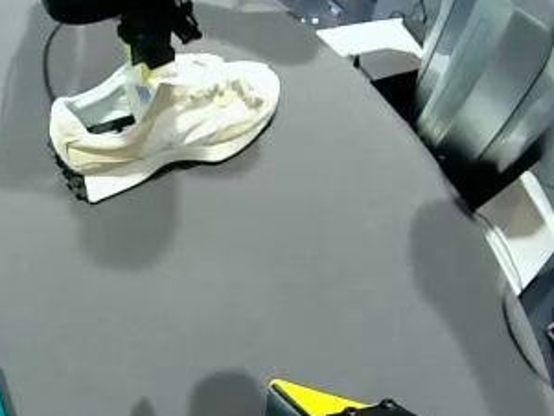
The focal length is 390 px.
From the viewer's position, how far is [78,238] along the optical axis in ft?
1.239

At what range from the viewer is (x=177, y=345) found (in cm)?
34.7

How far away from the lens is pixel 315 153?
0.498 metres

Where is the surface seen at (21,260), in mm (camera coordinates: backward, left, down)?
(-349, 271, 54)

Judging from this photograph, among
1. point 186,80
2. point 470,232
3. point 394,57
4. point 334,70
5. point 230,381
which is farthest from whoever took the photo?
point 394,57

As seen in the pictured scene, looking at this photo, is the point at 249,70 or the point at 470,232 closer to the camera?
the point at 249,70

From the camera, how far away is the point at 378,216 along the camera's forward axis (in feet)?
1.543

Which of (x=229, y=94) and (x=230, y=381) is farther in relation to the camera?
(x=229, y=94)

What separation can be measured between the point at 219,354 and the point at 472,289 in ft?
1.081

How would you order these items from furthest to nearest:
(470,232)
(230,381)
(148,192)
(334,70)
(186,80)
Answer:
(334,70) → (470,232) → (148,192) → (186,80) → (230,381)

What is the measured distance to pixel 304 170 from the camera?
0.481 meters

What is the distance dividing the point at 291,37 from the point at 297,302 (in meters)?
0.445

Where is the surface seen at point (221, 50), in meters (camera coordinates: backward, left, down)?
(-0.574, 0.072, -0.246)

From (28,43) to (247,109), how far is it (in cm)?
42.3

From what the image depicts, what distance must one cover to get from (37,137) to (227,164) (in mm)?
252

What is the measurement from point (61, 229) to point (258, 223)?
0.719ft

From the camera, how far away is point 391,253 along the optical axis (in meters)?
0.450

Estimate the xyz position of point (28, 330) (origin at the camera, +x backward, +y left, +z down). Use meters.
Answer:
(-0.316, 0.242, 0.122)

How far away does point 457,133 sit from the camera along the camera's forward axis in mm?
813

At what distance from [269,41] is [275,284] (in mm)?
406

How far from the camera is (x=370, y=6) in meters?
2.348

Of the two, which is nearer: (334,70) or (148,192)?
(148,192)

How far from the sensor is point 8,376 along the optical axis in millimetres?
287
